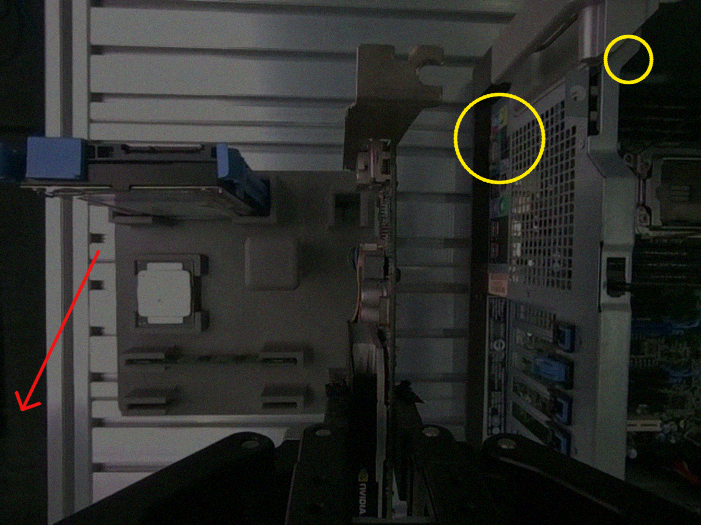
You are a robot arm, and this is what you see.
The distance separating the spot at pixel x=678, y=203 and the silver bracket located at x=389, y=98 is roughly 360 millimetres.
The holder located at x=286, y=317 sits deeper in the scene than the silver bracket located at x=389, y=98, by 244 millimetres.
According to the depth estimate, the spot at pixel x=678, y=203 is 364 millimetres from the camera.
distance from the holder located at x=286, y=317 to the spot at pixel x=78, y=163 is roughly 202 millimetres
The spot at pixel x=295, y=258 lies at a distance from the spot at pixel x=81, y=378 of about 266 millimetres.
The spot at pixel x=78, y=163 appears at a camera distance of 208 millimetres.
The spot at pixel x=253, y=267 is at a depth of 227 millimetres.
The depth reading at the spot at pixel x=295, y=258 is 228 millimetres.
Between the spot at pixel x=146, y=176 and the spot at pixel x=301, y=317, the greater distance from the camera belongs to the spot at pixel x=301, y=317.
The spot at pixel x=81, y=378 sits 368 millimetres from the camera.
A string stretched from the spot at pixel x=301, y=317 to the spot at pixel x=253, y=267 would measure 150 millimetres.
